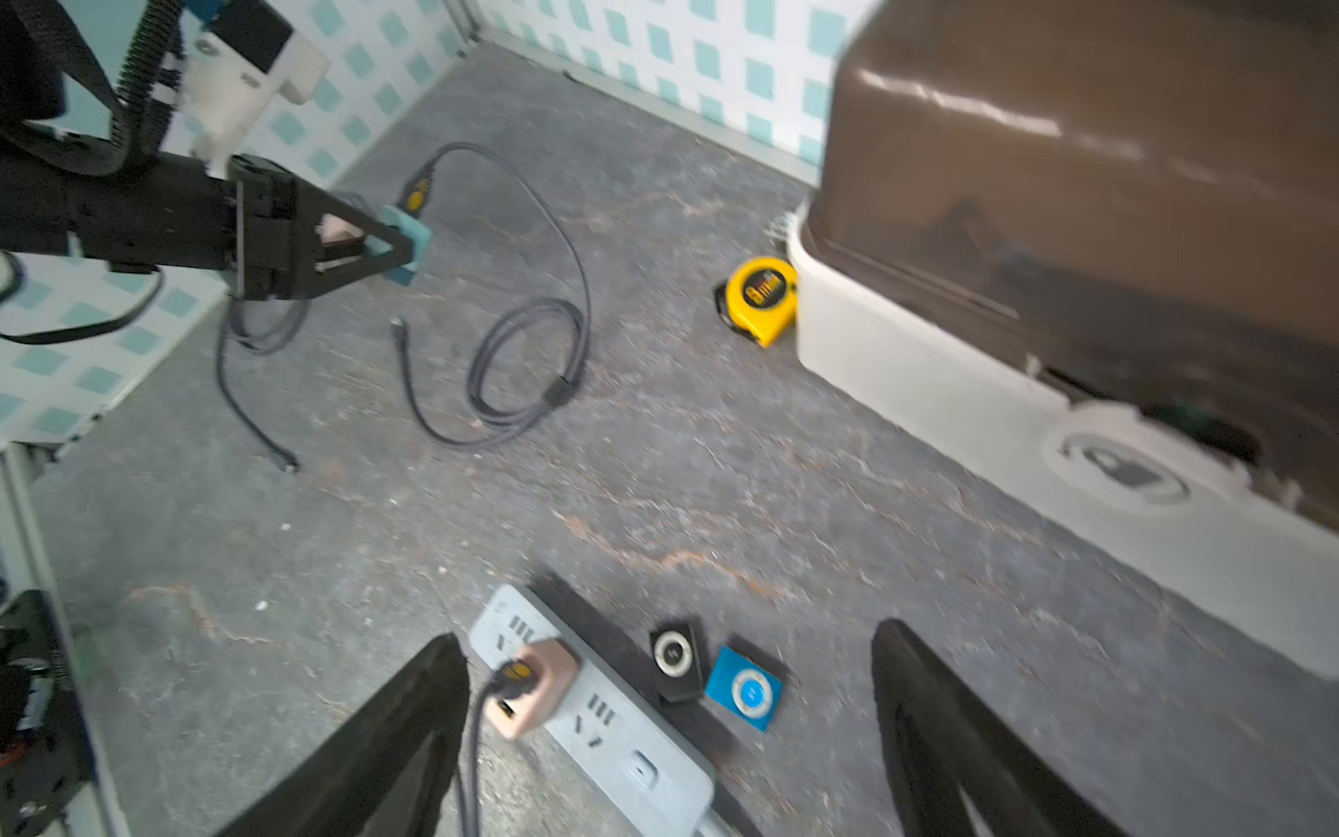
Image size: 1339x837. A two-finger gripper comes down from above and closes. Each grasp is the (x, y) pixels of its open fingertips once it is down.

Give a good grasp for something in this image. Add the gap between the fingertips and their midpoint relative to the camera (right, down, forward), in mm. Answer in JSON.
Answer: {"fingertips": [[646, 662], [789, 691]], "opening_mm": 90, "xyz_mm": [35, 159, 296]}

